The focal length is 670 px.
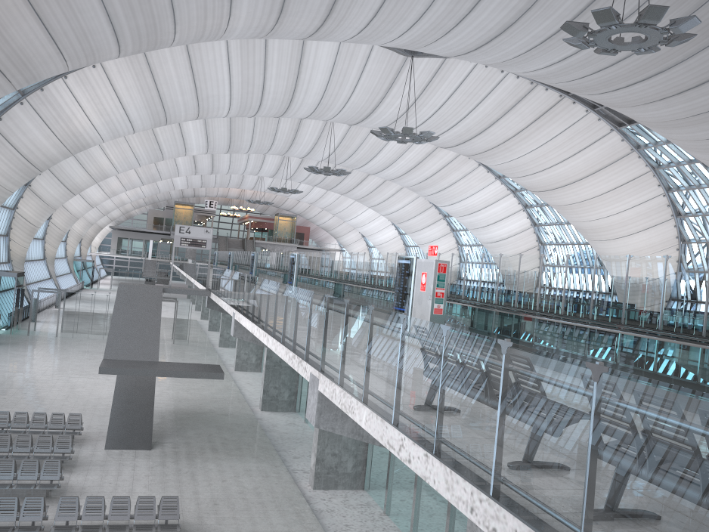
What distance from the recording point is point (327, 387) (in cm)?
876

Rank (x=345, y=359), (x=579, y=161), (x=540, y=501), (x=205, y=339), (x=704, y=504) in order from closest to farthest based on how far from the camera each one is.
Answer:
(x=704, y=504)
(x=540, y=501)
(x=345, y=359)
(x=579, y=161)
(x=205, y=339)

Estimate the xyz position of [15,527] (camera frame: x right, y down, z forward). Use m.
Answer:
(-7.12, 5.50, 14.02)

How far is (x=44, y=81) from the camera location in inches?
1382

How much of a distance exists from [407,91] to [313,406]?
35.8 m

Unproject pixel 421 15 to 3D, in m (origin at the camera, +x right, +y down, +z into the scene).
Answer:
(2.70, -10.11, 27.01)

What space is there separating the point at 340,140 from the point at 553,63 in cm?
3151

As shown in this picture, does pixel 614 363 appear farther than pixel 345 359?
Yes

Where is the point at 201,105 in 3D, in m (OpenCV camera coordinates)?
(-9.60, -10.07, 41.87)

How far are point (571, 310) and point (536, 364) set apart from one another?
10.7 meters

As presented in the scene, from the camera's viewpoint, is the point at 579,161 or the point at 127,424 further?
the point at 579,161

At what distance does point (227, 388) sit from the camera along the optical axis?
1292 inches

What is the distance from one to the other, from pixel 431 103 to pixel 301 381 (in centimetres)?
2249

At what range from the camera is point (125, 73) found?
3677 centimetres

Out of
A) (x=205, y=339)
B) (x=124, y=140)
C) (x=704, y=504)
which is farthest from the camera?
(x=124, y=140)

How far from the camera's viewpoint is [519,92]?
139ft

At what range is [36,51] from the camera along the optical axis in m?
22.8

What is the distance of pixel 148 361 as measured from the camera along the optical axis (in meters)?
21.1

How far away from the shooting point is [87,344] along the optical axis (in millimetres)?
42539

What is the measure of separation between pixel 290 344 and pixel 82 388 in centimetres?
2203

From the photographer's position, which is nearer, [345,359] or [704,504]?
[704,504]

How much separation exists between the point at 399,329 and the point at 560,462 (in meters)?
2.76

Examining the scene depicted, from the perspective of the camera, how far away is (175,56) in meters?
36.9
